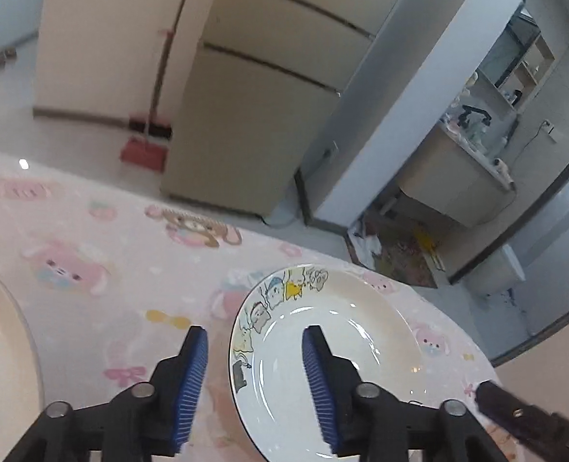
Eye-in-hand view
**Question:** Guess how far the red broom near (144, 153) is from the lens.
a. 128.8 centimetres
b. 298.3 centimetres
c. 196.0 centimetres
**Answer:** a

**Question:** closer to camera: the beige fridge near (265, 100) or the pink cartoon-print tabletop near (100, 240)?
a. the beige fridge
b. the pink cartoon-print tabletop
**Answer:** b

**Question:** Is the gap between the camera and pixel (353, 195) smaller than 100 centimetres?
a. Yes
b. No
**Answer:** b

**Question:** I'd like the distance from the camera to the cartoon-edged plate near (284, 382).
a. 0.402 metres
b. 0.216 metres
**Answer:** b

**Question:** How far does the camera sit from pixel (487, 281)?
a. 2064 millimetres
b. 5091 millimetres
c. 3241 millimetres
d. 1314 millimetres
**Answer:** a

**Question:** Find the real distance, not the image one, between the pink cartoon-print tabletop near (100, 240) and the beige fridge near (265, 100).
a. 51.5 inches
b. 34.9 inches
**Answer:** b

